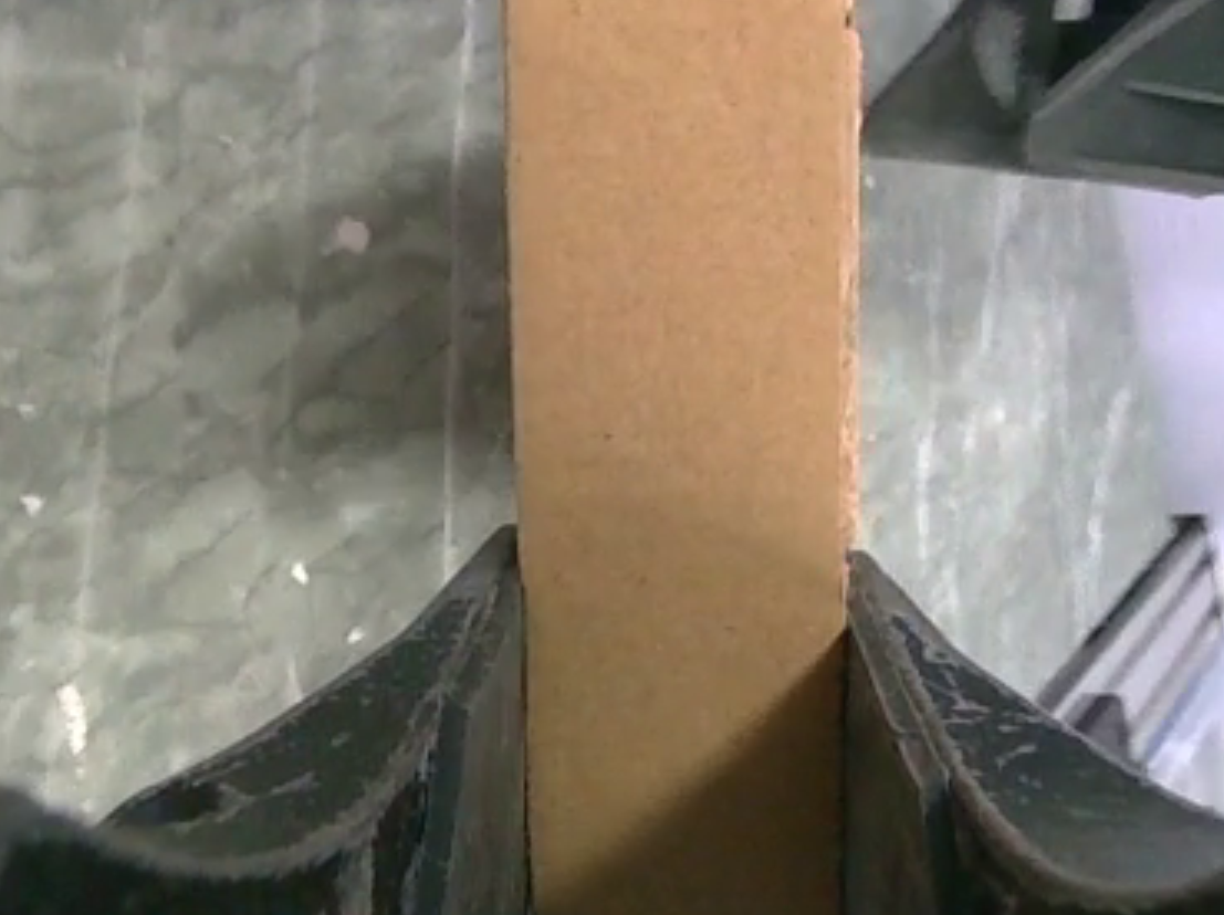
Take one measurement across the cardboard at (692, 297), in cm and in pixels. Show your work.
Real size ≈ 3.1 cm
Edge pixels: (515, 300), (854, 295)
Apparent size = √((854 − 515)² + (300 − 295)²) = 339 px
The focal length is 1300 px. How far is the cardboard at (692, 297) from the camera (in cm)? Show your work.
Depth = focal length × real size / apparent size = 1300 × 3.1 / 339 = 11.9 cm
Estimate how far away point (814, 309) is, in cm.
12.0
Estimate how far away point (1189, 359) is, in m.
0.699
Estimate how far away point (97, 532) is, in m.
0.213
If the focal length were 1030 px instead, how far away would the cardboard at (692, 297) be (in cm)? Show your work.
Depth = focal length × real size / apparent size = 1030 × 3.1 / 339 = 9.4 cm
